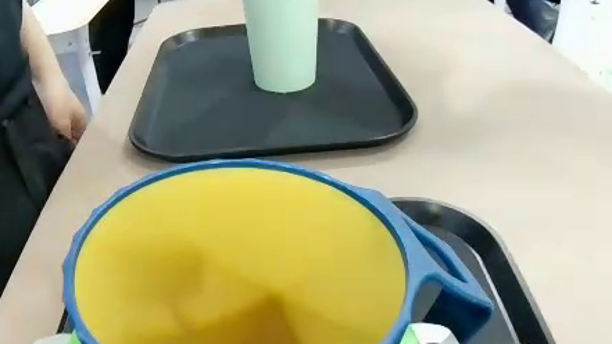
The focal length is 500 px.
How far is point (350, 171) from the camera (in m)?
0.391
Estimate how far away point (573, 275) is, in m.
0.266
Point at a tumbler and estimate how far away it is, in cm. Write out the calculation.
Position in the image: (281, 10)
Endpoints: (242, 11), (317, 9)
Span in pixels = sqrt((317 - 242)^2 + (11 - 9)^2) = 75 px
Real span ≈ 7.5 cm
Depth = focal length * real span / span in pixels = 500 * 7.5 / 75 = 50.0 cm
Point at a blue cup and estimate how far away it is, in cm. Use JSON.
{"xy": [242, 294], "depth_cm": 14.8}
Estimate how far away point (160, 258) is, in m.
0.135
